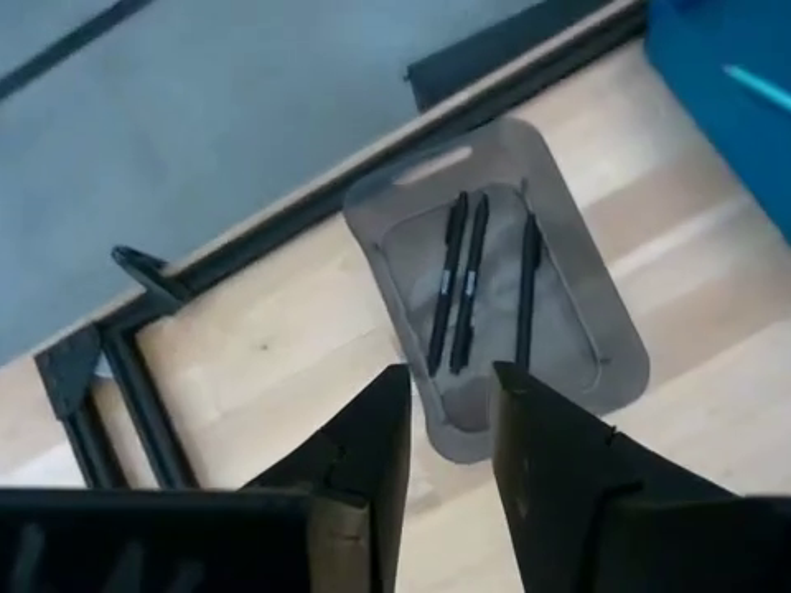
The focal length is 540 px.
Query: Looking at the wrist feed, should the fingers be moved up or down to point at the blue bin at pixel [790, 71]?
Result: up
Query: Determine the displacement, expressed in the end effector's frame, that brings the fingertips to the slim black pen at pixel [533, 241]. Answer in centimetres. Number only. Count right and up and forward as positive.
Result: [9.6, -4.1, 30.6]
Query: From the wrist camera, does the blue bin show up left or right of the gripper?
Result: right
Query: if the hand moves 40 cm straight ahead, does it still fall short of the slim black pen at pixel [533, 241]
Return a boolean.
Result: False
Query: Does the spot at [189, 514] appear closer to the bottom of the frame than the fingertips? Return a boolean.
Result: True
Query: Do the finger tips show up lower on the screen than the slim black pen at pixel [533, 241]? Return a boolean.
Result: True
